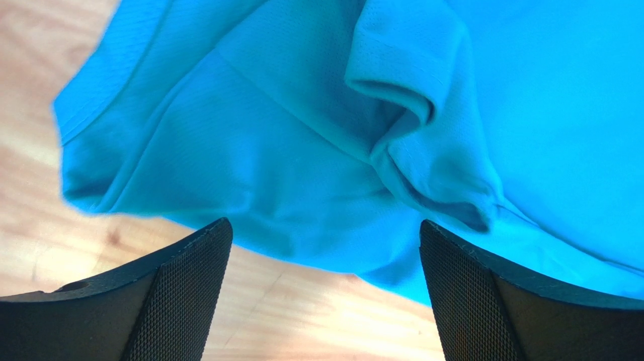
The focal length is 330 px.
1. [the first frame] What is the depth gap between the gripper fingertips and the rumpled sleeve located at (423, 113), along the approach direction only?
About 3.3 centimeters along the axis.
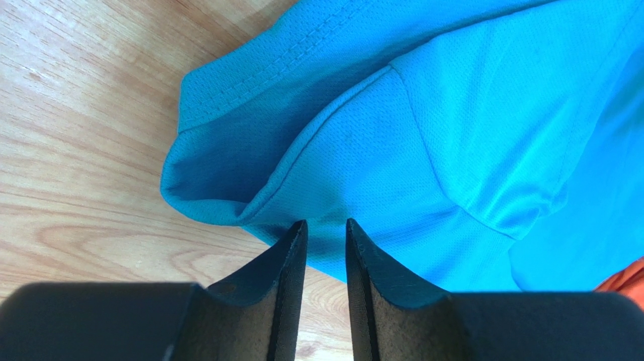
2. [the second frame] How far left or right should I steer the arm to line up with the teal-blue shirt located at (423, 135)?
About 4.3 centimeters right, I think.
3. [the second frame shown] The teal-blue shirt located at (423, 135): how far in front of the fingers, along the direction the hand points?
The teal-blue shirt located at (423, 135) is 2.6 centimeters ahead.
